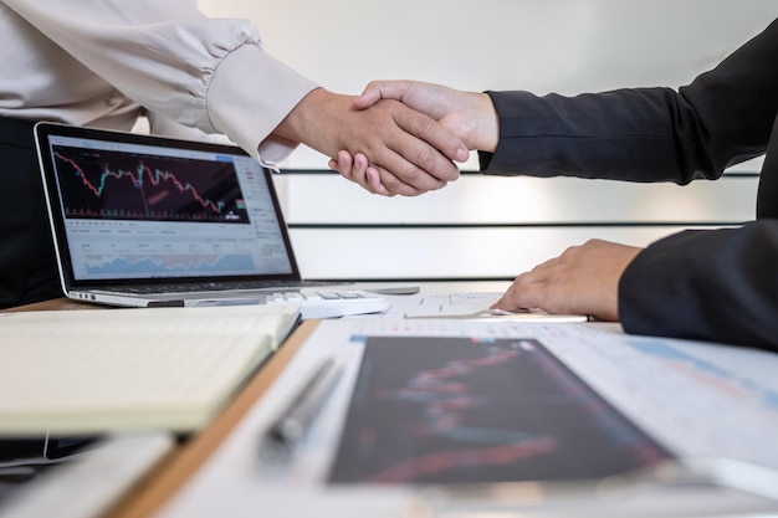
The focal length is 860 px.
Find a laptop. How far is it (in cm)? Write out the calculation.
Location: (162, 220)
Opposite edges: (45, 185), (346, 282)
Apparent size = √((346 - 45)² + (282 - 185)²) = 316 px
Physical size ≈ 34.4 cm
Distance from the camera = focal length × physical size / apparent size = 860 × 34.4 / 316 = 93.6 cm
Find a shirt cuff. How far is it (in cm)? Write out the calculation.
Location: (255, 101)
Opposite edges: (244, 45), (270, 167)
Apparent size = √((270 - 244)² + (167 - 45)²) = 125 px
Physical size ≈ 13.0 cm
Distance from the camera = focal length × physical size / apparent size = 860 × 13.0 / 125 = 89.4 cm
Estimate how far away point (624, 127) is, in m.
0.91
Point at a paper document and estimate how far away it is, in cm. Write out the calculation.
Location: (466, 307)
Opposite edges: (392, 304), (585, 317)
Apparent size = √((585 - 392)² + (317 - 304)²) = 193 px
Physical size ≈ 17.7 cm
Distance from the camera = focal length × physical size / apparent size = 860 × 17.7 / 193 = 78.9 cm
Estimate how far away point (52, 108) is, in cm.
93.2
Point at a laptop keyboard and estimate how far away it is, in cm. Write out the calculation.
Location: (221, 286)
Opposite edges: (102, 288), (346, 281)
Apparent size = √((346 - 102)² + (288 - 281)²) = 244 px
Physical size ≈ 25.8 cm
Distance from the camera = focal length × physical size / apparent size = 860 × 25.8 / 244 = 90.9 cm
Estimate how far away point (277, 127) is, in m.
0.93
